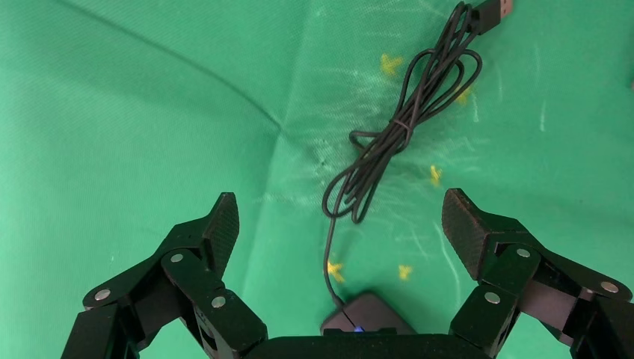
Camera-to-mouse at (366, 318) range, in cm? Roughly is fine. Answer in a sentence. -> The depth is 25 cm.
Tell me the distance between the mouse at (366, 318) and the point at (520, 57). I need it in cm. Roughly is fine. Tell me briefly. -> Just about 22 cm.
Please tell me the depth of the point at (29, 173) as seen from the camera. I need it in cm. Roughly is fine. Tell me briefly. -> Looks like 18 cm.
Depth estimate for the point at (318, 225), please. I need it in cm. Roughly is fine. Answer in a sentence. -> The camera is 23 cm from the point at (318, 225).
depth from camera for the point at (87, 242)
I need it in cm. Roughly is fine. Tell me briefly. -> Close to 20 cm.
